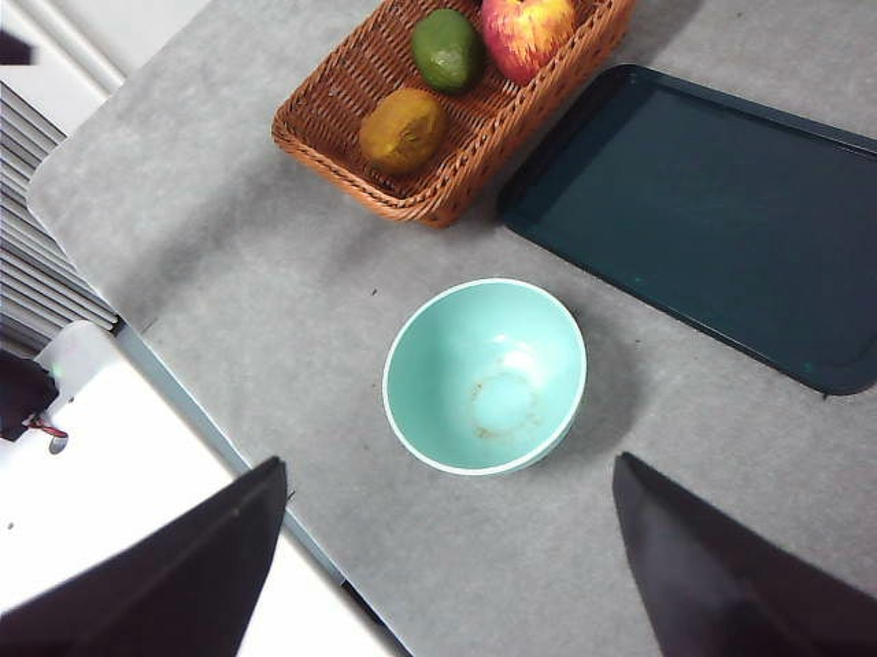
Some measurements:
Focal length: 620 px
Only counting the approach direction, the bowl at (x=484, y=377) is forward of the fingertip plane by 26.4 centimetres.
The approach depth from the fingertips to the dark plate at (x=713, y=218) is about 29.5 centimetres.
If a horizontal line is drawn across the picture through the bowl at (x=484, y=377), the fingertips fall below it.
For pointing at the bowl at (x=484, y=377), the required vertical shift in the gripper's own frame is down.
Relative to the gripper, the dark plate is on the right.
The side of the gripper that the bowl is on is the right.
